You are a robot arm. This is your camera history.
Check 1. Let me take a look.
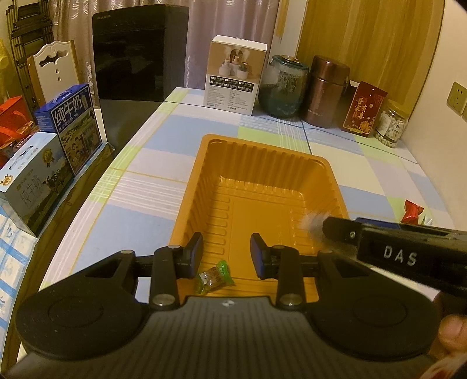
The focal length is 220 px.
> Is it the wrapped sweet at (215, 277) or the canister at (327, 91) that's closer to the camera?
wrapped sweet
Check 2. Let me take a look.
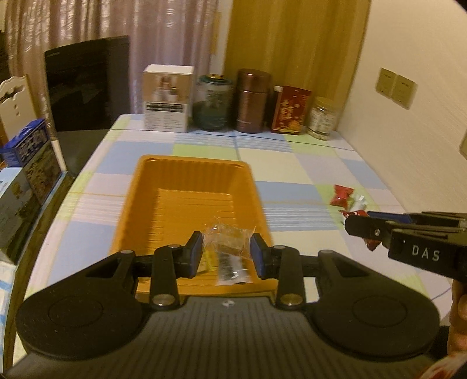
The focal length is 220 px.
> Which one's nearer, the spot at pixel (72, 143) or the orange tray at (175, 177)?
orange tray at (175, 177)
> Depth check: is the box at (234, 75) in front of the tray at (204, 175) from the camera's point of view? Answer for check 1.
Nope
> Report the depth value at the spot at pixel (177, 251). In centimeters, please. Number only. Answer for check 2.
10.2
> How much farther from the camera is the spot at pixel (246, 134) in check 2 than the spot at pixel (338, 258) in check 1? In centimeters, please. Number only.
60.2
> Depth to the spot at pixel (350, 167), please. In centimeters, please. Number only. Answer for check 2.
62.3
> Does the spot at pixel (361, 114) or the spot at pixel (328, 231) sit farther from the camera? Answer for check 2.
spot at pixel (361, 114)
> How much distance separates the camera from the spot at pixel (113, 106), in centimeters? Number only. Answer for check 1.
78.7
